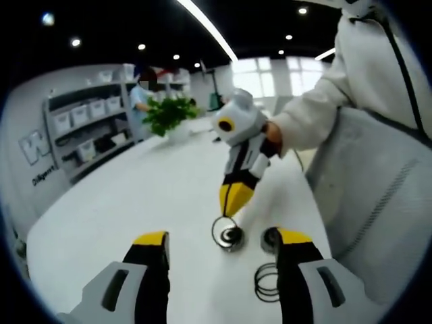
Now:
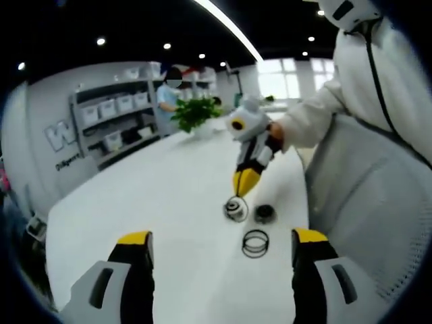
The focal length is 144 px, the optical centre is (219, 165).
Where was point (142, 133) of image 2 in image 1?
[115, 140]
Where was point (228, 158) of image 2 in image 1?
[210, 166]
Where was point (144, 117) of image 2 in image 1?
[118, 123]
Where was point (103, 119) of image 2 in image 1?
[75, 126]
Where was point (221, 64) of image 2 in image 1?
[196, 65]
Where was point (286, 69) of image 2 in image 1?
[261, 68]
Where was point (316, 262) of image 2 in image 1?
on the gripper
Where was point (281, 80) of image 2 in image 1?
[256, 79]
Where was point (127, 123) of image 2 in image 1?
[101, 130]
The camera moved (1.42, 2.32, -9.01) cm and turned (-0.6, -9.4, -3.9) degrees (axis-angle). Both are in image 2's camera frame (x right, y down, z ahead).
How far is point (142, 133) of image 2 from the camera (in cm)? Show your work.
Match in image 1: (115, 140)
Lens distortion: too large to triangulate
Depth by eye ~ 240.6 cm
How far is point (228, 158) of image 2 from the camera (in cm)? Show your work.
Match in image 1: (210, 166)
Lens distortion: small
Corrected for the turn = (210, 166) rotated by (0.6, 9.4, 3.9) degrees = (234, 165)
Shift in y = 165 - 158 = 7 px, too small to triangulate
Depth by eye ~ 56.3 cm
